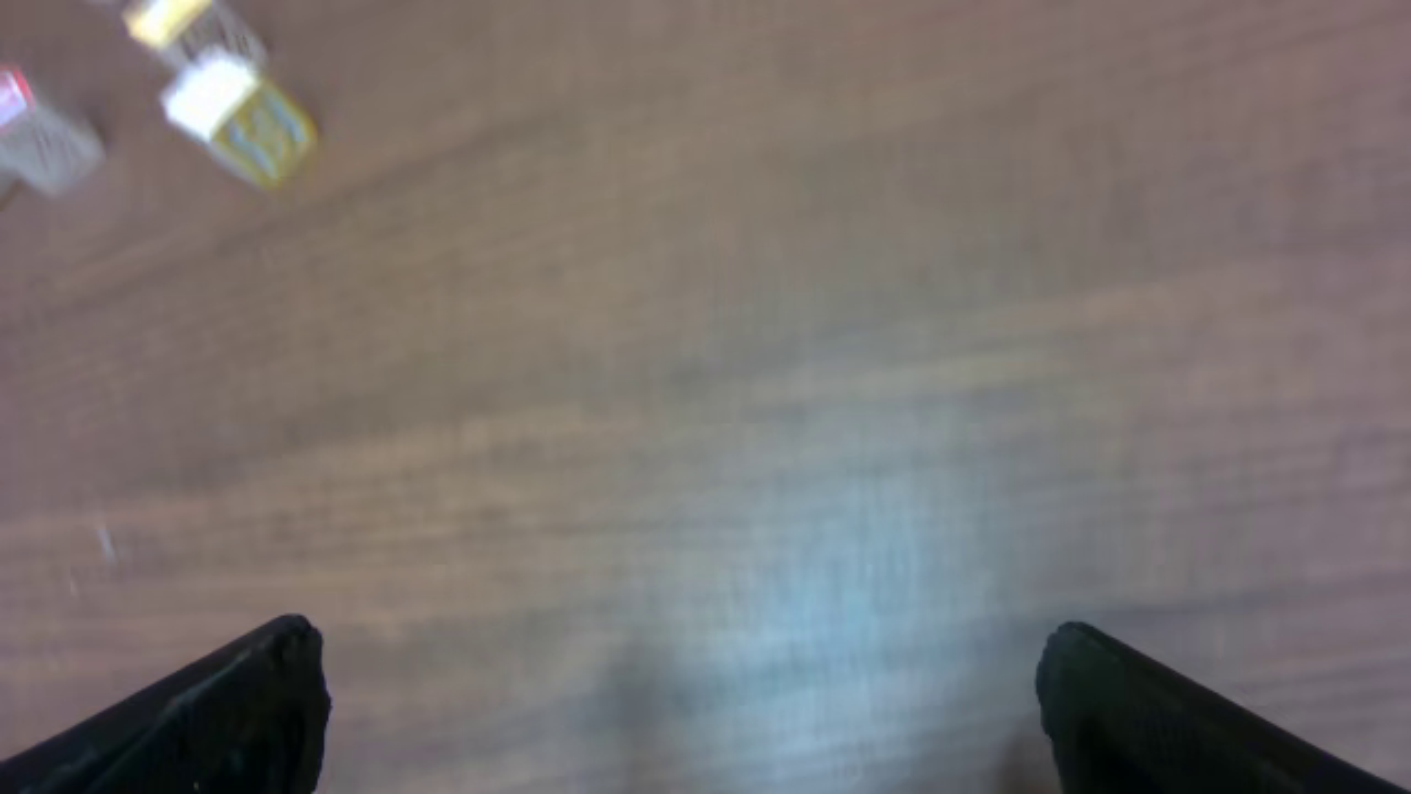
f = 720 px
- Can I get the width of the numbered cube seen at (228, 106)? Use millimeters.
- I'd put it at 31 millimeters.
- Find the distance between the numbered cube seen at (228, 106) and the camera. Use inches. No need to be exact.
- It's roughly 10 inches from the lens.
